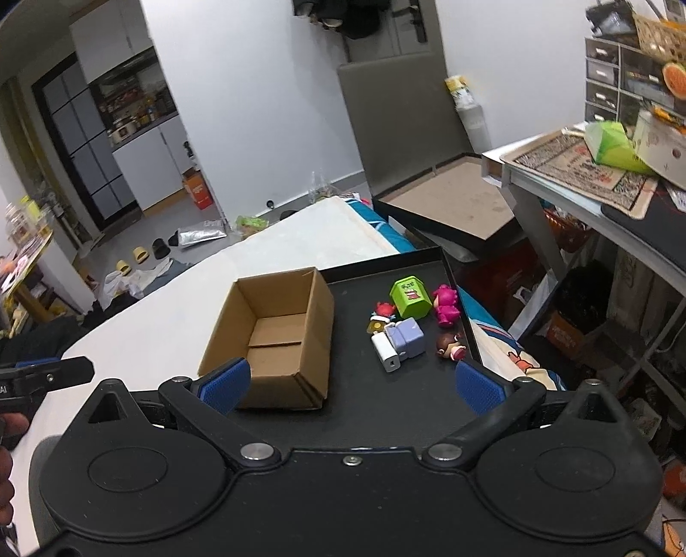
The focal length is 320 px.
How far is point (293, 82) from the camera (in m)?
1.45
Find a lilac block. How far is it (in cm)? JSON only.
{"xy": [410, 336], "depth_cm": 44.3}
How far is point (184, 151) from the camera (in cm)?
240.8
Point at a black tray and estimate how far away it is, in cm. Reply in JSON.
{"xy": [386, 411], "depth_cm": 41.5}
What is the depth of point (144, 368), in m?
0.58
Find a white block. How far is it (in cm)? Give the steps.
Position in the image: (386, 354)
Opposite edges: (376, 333), (395, 369)
Span in the image = √((395 - 376)² + (369 - 333)²) = 41 px
Physical span ≈ 6.1 cm
Distance from the camera = focal length × physical span / span in the image = 320 × 6.1 / 41 = 47.6 cm
